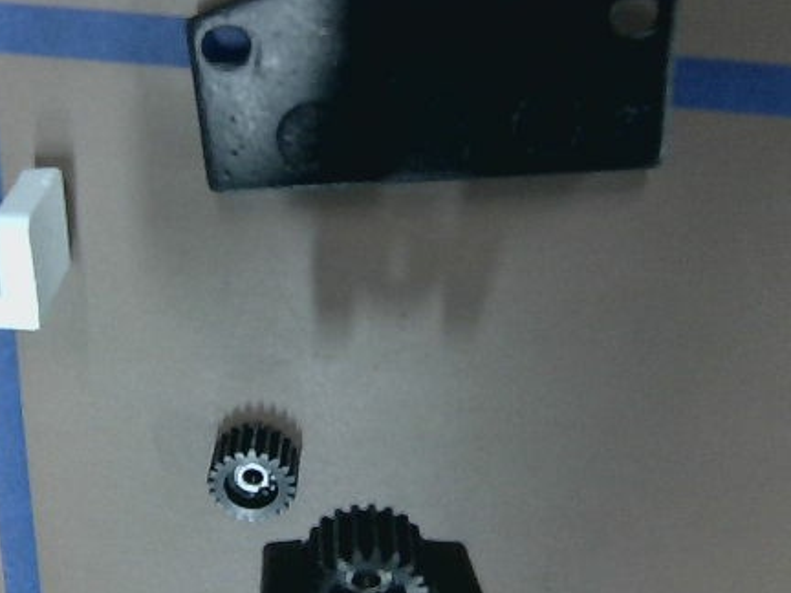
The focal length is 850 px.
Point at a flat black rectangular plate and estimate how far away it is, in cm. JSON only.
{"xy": [431, 75], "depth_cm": 15.6}
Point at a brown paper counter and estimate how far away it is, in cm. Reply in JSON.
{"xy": [658, 398], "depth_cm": 19.6}
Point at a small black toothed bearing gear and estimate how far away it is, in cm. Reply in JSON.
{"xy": [365, 588], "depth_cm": 15.1}
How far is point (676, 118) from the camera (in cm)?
16.8
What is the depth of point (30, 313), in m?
0.17
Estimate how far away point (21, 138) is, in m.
0.18
